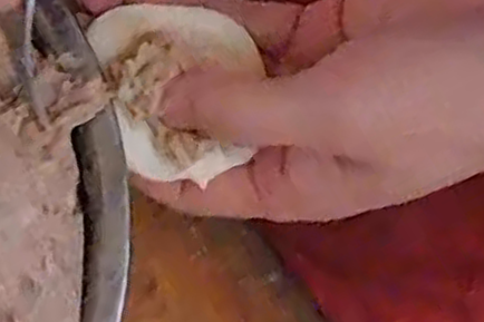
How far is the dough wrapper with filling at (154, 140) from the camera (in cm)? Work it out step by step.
Edge pixels: (175, 5), (175, 182)
Actual span ≈ 5.6 cm
Span in the image = 182 - 5 = 177 px
Focal length ≈ 810 px
Depth = focal length · actual span / span in the image = 810 · 5.6 / 177 = 25.6 cm
